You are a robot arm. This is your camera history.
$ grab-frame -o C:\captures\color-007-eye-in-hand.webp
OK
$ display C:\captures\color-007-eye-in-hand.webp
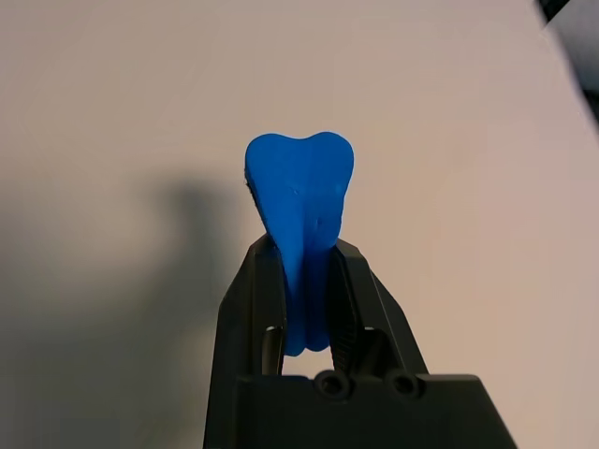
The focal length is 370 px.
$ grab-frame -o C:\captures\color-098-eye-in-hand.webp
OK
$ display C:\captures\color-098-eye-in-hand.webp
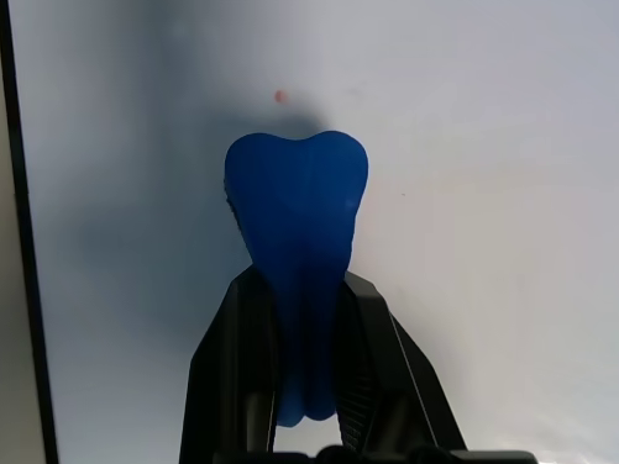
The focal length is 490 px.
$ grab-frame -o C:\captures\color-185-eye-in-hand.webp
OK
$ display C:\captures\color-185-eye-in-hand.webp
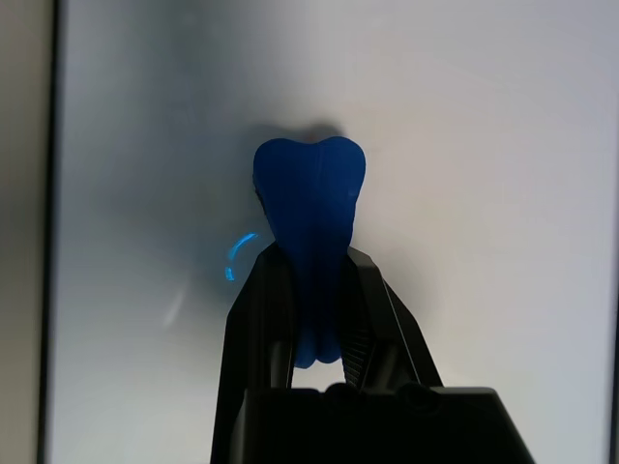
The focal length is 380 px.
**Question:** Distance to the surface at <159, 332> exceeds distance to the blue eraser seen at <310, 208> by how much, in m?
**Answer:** 0.030

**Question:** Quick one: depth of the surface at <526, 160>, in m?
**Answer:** 0.170

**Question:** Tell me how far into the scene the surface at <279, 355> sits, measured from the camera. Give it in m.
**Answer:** 0.093

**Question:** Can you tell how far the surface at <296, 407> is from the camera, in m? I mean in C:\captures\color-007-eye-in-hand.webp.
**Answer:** 0.063

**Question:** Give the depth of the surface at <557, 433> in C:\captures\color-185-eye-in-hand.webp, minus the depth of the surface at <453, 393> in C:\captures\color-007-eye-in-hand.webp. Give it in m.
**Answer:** 0.130

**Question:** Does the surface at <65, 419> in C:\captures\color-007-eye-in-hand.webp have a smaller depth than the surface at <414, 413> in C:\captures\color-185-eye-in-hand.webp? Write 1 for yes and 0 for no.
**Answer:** 0

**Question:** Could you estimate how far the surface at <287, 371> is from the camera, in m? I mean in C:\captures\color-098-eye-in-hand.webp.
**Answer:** 0.124

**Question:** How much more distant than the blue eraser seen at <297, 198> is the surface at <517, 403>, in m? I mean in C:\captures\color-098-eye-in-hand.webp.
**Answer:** 0.060

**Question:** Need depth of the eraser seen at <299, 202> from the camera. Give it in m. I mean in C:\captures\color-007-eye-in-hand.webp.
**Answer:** 0.121

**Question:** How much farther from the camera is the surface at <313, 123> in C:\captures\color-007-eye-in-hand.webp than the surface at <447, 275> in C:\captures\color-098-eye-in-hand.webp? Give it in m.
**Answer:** 0.067

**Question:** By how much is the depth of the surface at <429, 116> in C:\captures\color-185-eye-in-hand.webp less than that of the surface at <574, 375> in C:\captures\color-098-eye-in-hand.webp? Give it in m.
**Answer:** 0.030

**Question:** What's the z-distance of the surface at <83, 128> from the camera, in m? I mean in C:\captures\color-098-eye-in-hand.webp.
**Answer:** 0.176

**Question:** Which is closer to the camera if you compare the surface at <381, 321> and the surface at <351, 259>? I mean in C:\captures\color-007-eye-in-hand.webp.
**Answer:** surface at <381, 321>

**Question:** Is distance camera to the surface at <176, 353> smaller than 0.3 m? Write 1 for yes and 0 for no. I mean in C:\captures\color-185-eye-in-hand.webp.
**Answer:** 1

